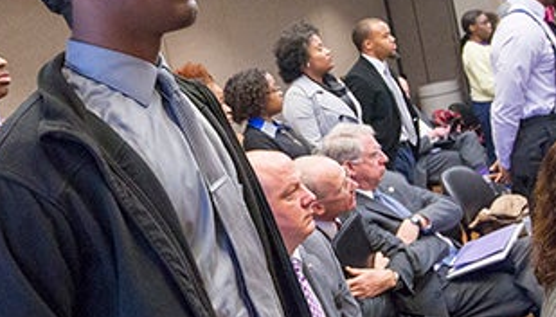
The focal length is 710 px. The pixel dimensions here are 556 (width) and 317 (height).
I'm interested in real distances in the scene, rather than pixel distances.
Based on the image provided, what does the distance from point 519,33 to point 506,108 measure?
0.29 meters

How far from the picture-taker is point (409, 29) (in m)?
2.86

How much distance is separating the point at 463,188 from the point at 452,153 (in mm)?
436

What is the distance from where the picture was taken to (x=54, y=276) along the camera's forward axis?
0.72m

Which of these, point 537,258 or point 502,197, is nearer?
point 537,258

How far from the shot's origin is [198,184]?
2.86 feet

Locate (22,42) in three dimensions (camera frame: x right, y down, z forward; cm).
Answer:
(-103, -47, 279)

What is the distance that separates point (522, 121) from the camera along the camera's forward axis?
288 centimetres

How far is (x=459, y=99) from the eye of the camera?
11.5 ft

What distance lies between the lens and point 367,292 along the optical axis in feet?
6.58

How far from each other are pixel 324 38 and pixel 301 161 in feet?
1.95

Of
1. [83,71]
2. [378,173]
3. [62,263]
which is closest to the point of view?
[62,263]

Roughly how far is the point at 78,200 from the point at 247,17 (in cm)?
173

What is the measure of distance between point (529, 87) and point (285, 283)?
2.12 m

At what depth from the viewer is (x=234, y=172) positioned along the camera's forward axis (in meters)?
0.99

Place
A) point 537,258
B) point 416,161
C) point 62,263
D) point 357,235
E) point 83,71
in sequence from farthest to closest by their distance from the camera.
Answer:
1. point 416,161
2. point 357,235
3. point 537,258
4. point 83,71
5. point 62,263

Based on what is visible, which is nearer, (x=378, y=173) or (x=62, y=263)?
(x=62, y=263)

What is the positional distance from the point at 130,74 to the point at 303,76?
1.84 metres

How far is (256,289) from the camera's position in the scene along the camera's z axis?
91cm

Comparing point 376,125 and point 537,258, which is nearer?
point 537,258

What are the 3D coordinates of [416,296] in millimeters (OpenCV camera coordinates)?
(418, 420, 2198)

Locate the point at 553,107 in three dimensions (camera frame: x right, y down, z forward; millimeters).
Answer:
(1056, -196, 2853)

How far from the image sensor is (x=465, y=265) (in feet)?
7.65
